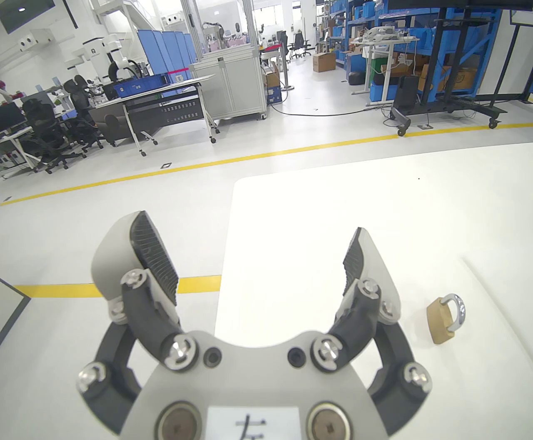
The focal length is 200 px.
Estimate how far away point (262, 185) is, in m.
0.490
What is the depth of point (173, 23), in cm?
530.5
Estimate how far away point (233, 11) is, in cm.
245.6
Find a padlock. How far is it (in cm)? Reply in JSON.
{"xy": [443, 321], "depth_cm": 21.1}
